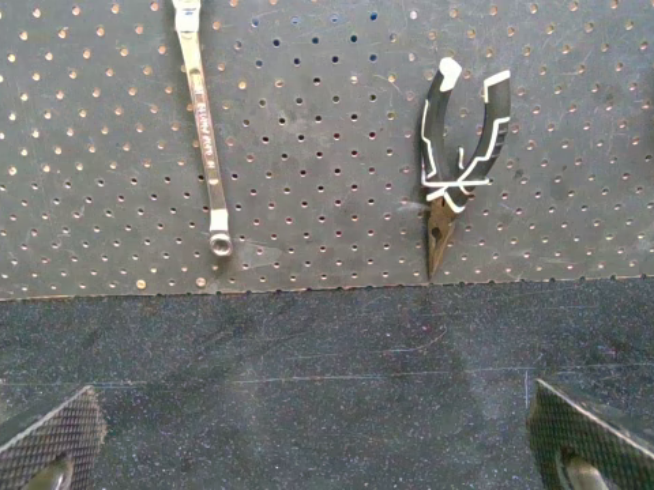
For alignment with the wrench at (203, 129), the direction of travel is left.
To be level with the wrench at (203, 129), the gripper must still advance twenty-four centimetres.
